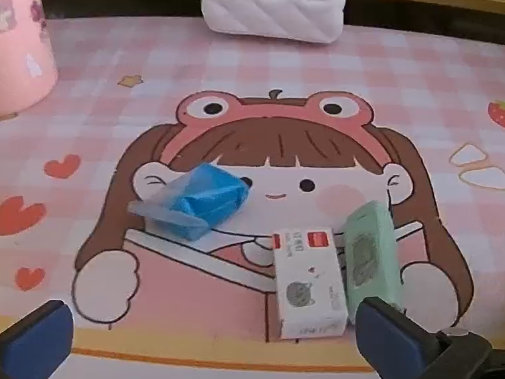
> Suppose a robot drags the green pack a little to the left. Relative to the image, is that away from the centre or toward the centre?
toward the centre
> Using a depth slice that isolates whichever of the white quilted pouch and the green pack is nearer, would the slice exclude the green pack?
no
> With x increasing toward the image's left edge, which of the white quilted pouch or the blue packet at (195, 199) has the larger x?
the blue packet
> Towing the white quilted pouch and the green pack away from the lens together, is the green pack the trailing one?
yes
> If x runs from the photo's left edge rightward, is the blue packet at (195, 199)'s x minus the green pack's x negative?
yes
